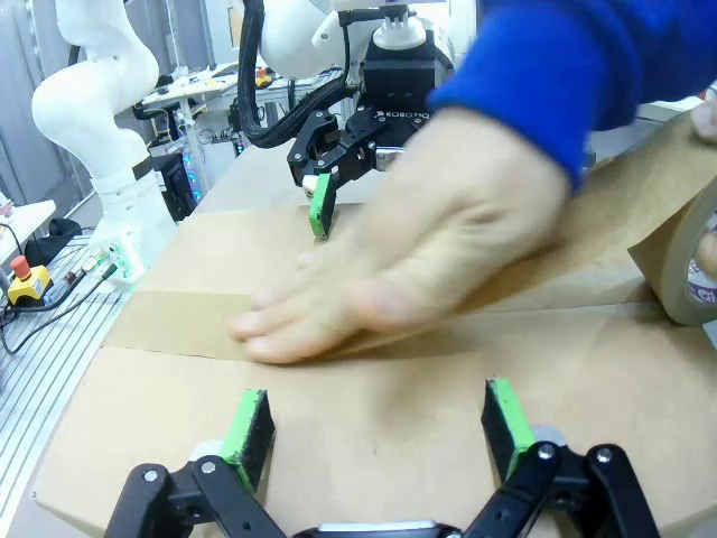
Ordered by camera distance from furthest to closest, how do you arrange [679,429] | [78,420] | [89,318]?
1. [89,318]
2. [78,420]
3. [679,429]

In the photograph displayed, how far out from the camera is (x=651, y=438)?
0.394 feet

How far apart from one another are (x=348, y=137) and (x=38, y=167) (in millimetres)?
3685

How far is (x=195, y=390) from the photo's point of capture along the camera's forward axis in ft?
0.556

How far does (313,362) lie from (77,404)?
12.6 centimetres

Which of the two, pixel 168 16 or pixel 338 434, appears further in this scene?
pixel 168 16

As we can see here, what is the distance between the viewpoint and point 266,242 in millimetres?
266

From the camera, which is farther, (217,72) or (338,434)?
(217,72)

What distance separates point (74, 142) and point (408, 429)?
1.957ft

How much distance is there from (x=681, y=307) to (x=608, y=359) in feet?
0.216

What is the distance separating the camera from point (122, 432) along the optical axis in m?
0.149

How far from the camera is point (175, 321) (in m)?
0.210

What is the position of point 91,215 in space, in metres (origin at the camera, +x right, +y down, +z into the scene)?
(-2.377, -0.559, 3.014)

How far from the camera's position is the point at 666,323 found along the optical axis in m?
0.179

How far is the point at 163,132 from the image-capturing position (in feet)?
11.463

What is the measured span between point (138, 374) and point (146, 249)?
522 millimetres

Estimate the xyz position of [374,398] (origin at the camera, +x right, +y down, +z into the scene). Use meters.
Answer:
(0.006, 0.048, 0.159)

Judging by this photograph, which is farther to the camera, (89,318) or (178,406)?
(89,318)

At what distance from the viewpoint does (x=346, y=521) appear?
0.372 feet

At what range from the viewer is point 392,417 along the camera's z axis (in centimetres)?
14.6

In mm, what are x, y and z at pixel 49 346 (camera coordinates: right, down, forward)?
(-516, 113, 529)

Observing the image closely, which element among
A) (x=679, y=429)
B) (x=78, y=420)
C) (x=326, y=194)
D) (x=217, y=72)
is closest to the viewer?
(x=679, y=429)

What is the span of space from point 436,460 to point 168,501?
88 millimetres
